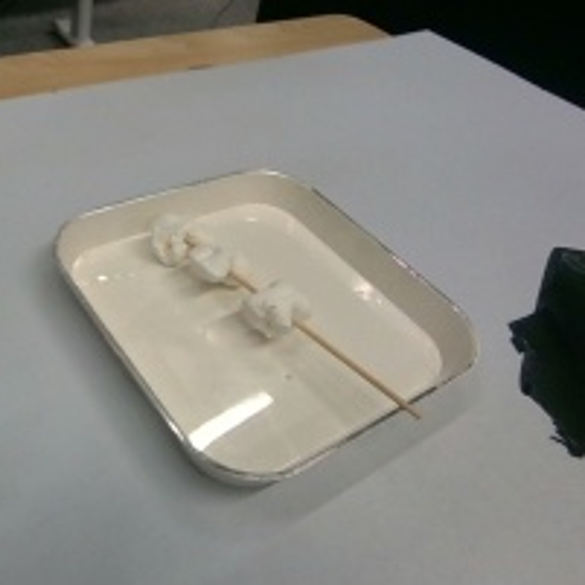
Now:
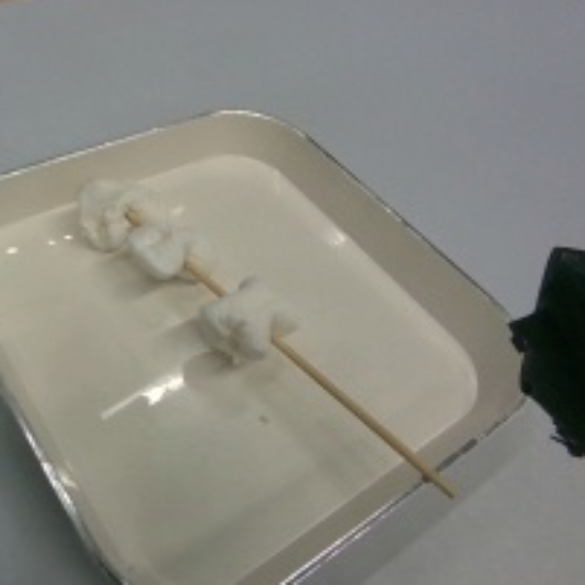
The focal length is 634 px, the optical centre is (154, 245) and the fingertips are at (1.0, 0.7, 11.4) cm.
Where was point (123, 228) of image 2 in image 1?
[183, 248]
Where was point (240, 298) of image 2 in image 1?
[270, 292]
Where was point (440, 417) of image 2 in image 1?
[415, 381]
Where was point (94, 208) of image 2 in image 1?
[163, 233]
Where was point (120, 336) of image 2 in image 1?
[185, 322]
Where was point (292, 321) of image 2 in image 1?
[307, 310]
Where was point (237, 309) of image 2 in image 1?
[268, 298]
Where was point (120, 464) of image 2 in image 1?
[191, 403]
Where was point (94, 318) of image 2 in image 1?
[165, 311]
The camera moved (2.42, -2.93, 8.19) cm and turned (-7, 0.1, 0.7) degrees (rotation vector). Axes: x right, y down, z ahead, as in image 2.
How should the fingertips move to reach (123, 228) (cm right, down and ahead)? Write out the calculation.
Match in image 1: (183, 248)
Lens distortion: small
With the camera's turn undone = (183, 248) rotated by (7, -0.1, -0.7) degrees = (182, 170)
Parallax in x = 182 − 123 = 59 px
Pixels from centre = 182 − 154 = 28 px
Depth = (focal length × move right − pixels from centre × move ahead) ÷ parallax = (634 × 2.42 − 28 × 8.19) ÷ 59 = (1534.28 − 229.32) ÷ 59 = 1304.96 ÷ 59 = 22.1 cm
Right of the camera = (x − centre x) × depth ÷ focal length = (123 − 154) × 22.1 ÷ 634 = -1.1 cm
Down from the camera = (y − centre y) × depth ÷ focal length = (228 − 245) × 22.1 ÷ 634 = -0.6 cm
From the fingertips = (right, down, depth) − fingertips = (-1.1, -0.6, 22.1) − (1.0, 0.7, 11.4) = (-2.1, -1.3, 10.7) cm
Is that point where the fingertips would close? no
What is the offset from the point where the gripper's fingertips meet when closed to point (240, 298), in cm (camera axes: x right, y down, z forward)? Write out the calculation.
Match in image 1: (270, 292)
Lens distortion: small
With the camera's turn undone = (270, 292) rotated by (7, -0.1, -0.7) degrees = (269, 213)
Parallax in y = 213 − 298 = -85 px
Pixels from centre = 213 − 245 = -32 px
Depth = (focal length × move down − pixels from centre × move ahead) ÷ parallax = (634 × (-2.93) − (-32) × 8.19) ÷ (-85) = (-1857.62 − (-262.08)) ÷ (-85) = -1595.54 ÷ (-85) = 18.8 cm
Right of the camera = (x − centre x) × depth ÷ focal length = (240 − 154) × 18.8 ÷ 634 = 2.6 cm
Down from the camera = (y − centre y) × depth ÷ focal length = (298 − 245) × 18.8 ÷ 634 = 1.6 cm
From the fingertips = (right, down, depth) − fingertips = (2.6, 1.6, 18.8) − (1.0, 0.7, 11.4) = (1.6, 0.9, 7.4) cm
Is that point where the fingertips would close? no
